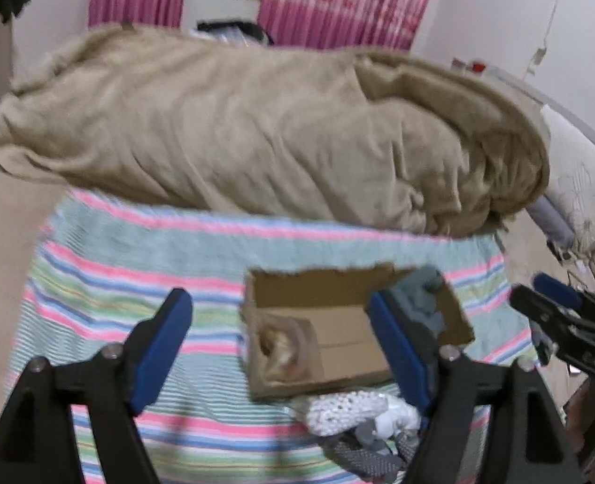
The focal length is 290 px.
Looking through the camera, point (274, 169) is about 41.2 cm away.
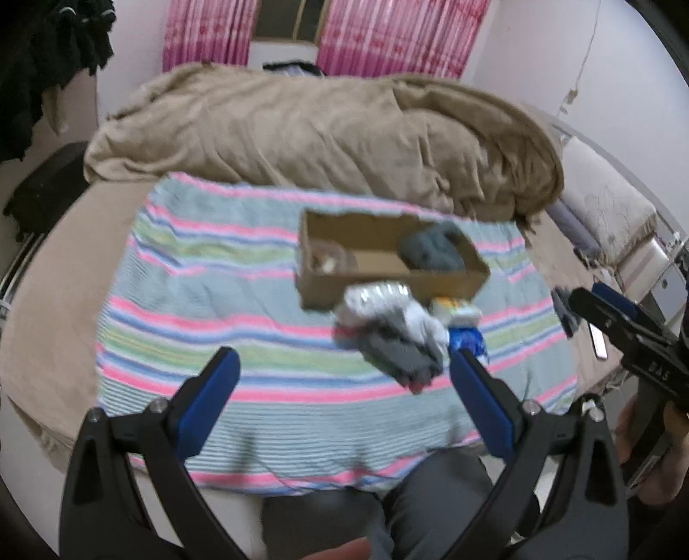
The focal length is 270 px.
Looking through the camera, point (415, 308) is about 28.2 cm away.
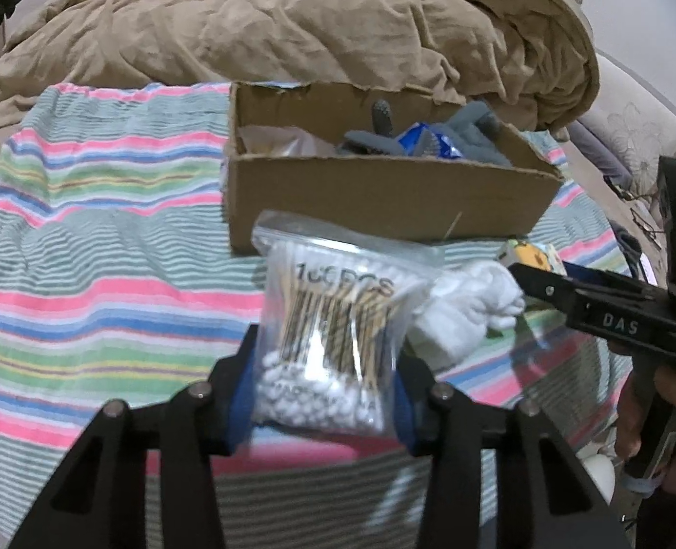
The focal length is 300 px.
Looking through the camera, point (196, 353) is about 12.0 cm away.
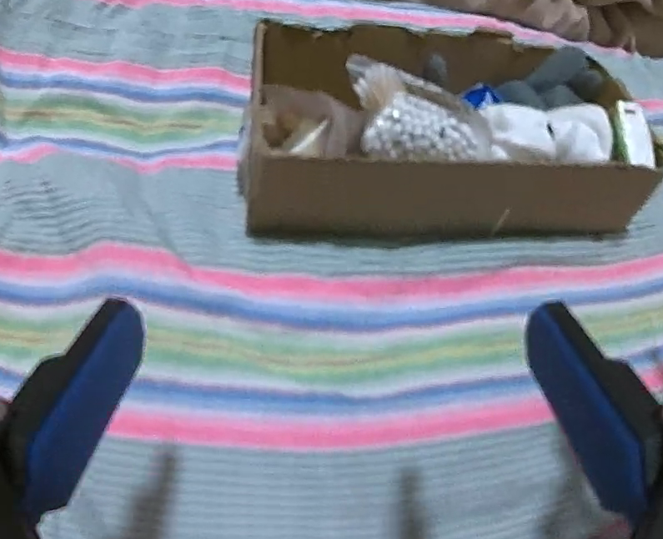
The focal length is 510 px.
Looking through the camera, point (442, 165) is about 23.6 cm away.
